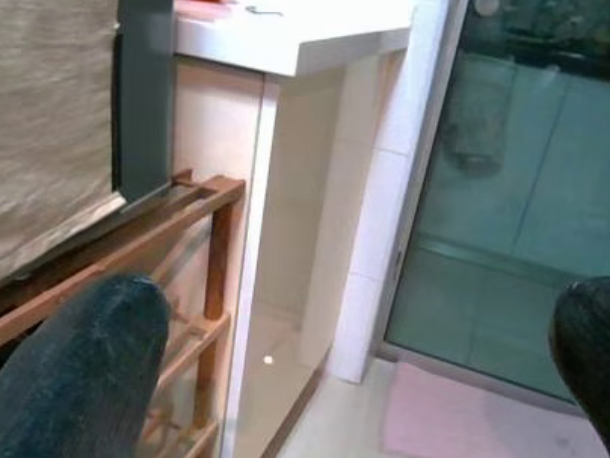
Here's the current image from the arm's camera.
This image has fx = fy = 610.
Need depth of the spot at pixel (409, 355) from the camera. -> I'd estimate 55.5 inches.
Report the depth value at the spot at pixel (360, 194). -> Roughly 44.3 inches from the viewpoint.
ok so the spot at pixel (142, 139) and the spot at pixel (200, 398), which one is further away from the camera in this shot -> The farther one is the spot at pixel (200, 398).
Checking: how far is the spot at pixel (46, 416) from my camera right now? -> About 2.4 inches from the camera.
Where along the depth axis is the spot at pixel (390, 191), counting from the camera? -> The camera is 45.3 inches from the spot at pixel (390, 191).
the depth at the spot at pixel (258, 287)? -> Somewhere near 30.9 inches.
